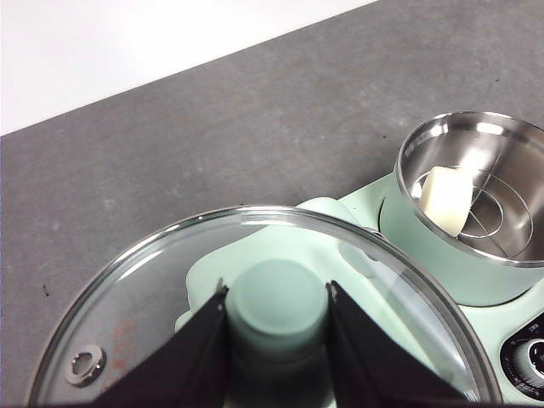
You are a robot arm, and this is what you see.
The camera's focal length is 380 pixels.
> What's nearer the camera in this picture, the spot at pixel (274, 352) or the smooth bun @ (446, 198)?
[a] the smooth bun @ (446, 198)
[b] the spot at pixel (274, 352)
[b] the spot at pixel (274, 352)
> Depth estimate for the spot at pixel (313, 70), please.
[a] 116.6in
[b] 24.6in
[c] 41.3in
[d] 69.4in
[b] 24.6in
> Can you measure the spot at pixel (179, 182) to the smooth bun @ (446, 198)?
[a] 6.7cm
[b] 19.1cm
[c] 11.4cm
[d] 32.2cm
[d] 32.2cm
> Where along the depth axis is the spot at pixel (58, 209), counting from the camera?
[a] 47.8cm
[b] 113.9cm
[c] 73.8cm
[a] 47.8cm
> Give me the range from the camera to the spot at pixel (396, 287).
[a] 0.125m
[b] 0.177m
[b] 0.177m
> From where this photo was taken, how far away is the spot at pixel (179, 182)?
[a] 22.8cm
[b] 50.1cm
[b] 50.1cm
